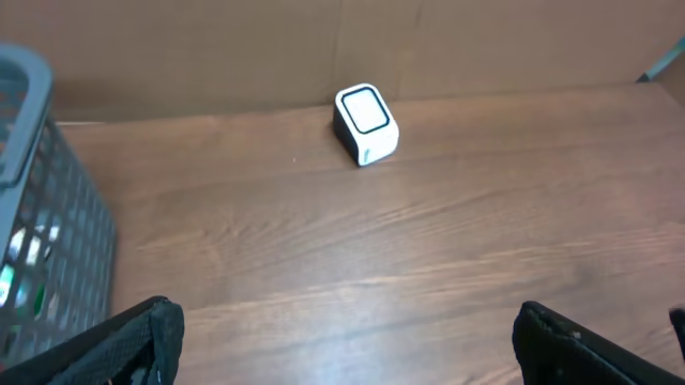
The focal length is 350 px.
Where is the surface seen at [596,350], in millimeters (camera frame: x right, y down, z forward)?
(49, 30, 67)

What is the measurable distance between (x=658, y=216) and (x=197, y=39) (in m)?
0.909

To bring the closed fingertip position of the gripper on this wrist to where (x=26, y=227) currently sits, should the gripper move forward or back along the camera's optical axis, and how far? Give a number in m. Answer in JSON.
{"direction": "forward", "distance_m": 0.191}

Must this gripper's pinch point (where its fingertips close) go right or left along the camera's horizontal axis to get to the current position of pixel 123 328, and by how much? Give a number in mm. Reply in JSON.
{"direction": "left", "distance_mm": 46}

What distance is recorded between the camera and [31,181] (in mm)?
299

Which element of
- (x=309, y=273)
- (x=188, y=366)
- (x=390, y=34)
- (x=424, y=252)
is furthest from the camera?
(x=390, y=34)

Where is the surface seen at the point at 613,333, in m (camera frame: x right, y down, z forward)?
(0.422, 0.219, 0.537)

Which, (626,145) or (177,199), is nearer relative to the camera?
(177,199)

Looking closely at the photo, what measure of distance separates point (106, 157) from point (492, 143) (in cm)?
74.0

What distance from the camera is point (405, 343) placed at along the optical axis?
0.496m

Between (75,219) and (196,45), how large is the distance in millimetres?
337

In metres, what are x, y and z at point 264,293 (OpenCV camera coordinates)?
(-0.116, 0.148, 0.512)

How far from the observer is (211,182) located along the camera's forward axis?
0.602m

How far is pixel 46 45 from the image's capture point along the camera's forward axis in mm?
524

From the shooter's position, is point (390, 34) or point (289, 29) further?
point (390, 34)

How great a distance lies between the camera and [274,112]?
2.310 feet

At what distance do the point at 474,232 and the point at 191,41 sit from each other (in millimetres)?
575

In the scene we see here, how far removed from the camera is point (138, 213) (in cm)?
55.6

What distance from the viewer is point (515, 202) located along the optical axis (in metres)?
0.650

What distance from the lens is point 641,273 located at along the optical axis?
599 mm

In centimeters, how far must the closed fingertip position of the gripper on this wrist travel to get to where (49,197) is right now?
36.5

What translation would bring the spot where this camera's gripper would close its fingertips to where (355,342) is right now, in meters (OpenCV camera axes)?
(0.018, 0.178, 0.395)

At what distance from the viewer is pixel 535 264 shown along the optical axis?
58.6 cm

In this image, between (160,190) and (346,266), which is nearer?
(346,266)

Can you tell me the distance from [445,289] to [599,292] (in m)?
0.267

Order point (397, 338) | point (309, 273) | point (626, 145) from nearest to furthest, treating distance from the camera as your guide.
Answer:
point (397, 338) → point (309, 273) → point (626, 145)

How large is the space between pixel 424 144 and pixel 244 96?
36.9cm
